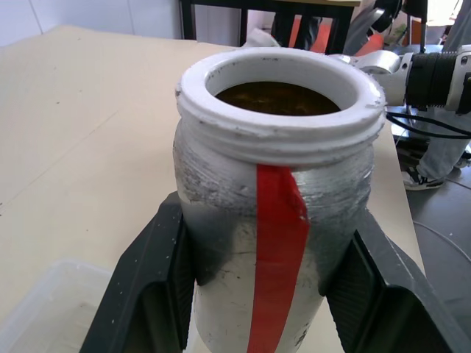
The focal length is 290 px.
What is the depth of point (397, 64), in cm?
30.9
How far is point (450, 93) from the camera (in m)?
0.29
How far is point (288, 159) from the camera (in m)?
0.05
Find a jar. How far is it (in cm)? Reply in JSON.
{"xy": [239, 157], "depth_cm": 5.4}
